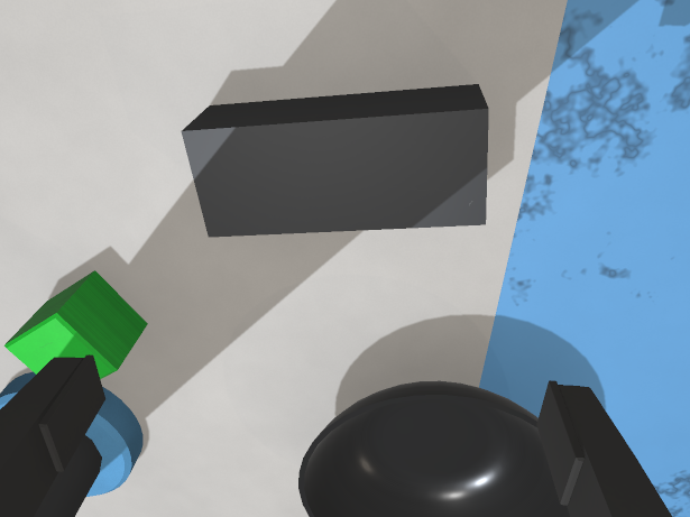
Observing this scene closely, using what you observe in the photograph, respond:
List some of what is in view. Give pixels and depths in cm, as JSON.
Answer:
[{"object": "bowl", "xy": [431, 462], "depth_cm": 32.7}, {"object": "block", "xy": [342, 162], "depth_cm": 20.5}]

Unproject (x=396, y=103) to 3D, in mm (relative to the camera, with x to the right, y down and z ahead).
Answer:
(19, -57, 207)

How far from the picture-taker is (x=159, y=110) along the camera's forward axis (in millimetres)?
238

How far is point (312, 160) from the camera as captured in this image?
20.6 cm

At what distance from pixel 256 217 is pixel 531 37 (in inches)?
4.87

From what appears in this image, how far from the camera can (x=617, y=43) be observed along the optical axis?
0.681ft

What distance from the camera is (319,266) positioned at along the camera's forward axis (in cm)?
27.0

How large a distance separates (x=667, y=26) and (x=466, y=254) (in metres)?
0.116

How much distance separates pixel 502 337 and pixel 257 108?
162 mm

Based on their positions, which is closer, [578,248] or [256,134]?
[256,134]

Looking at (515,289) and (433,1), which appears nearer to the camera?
(433,1)

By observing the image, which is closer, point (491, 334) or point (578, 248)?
point (578, 248)

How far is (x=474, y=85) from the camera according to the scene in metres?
0.217

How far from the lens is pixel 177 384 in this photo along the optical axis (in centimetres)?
32.1

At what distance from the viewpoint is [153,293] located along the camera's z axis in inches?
11.37

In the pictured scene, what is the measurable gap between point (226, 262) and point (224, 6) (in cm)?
11.6

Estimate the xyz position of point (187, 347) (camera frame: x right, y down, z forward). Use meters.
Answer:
(-0.086, 0.048, 0.305)

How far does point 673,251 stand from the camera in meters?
0.248
